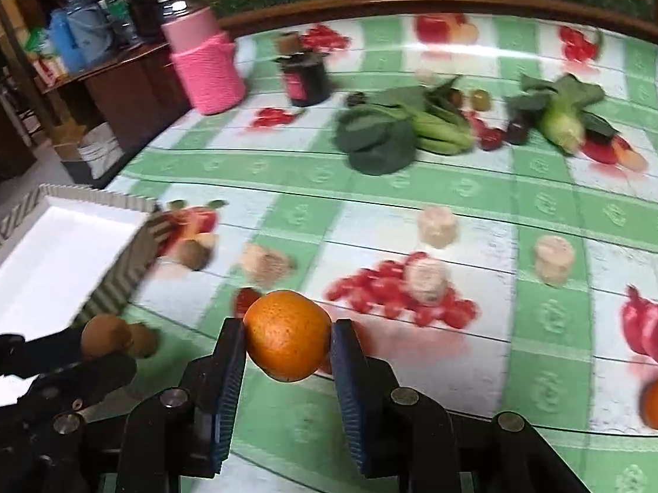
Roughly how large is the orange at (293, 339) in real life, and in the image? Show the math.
Real size ≈ 3.1 cm
Edges: (251, 305), (321, 362)
Size in pixels = √((321 − 251)² + (362 − 305)²) = 90 px
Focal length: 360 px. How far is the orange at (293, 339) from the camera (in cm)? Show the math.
Depth = focal length × real size ÷ size in pixels = 360 × 3.1 ÷ 90 = 12.4 cm
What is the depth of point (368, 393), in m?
0.082
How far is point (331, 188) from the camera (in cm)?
29.9
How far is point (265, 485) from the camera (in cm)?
15.2
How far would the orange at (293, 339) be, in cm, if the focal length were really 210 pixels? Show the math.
Depth = focal length × real size ÷ size in pixels = 210 × 3.1 ÷ 90 = 7.2 cm
